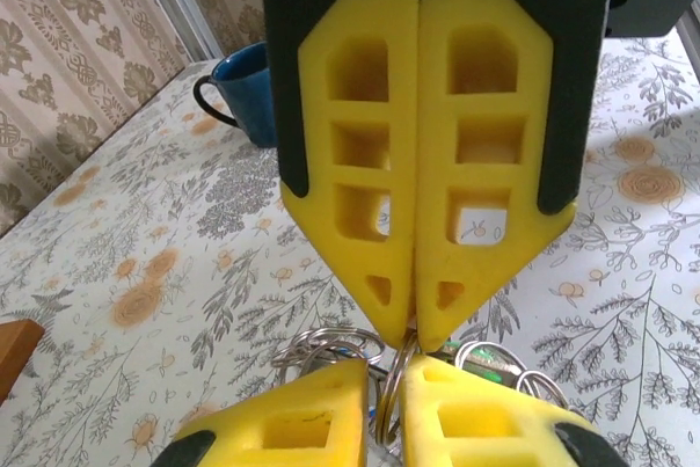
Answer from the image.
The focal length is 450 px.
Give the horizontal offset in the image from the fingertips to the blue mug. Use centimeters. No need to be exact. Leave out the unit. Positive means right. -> -13
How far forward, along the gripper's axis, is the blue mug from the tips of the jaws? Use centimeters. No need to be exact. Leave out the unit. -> 37
